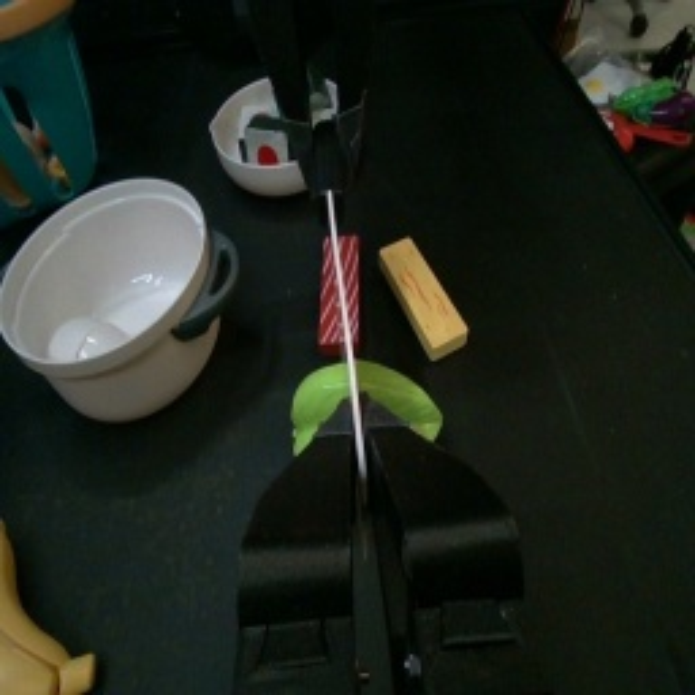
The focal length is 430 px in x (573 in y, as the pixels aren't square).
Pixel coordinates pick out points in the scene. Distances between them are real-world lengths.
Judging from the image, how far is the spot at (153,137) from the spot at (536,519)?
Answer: ~39.5 cm
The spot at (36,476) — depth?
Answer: ~23.3 cm
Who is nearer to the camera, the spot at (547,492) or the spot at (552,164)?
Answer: the spot at (547,492)
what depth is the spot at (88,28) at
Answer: ~49.9 cm
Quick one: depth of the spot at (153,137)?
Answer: ~39.5 cm
